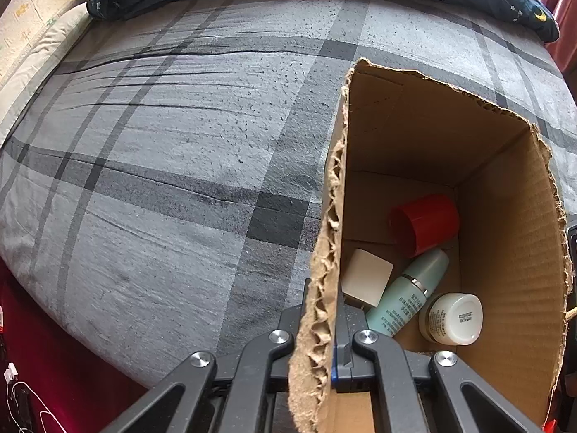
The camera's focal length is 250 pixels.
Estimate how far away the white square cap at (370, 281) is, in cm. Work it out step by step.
Real size ≈ 3.0 cm
Endpoints: (345, 270), (385, 288)
Apparent size = √((385 − 345)² + (288 − 270)²) = 44 px
Depth = focal length × real size ÷ apparent size = 250 × 3.0 ÷ 44 = 17.0 cm
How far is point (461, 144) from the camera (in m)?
0.171
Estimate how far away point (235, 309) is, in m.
0.183
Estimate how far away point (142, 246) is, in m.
0.195
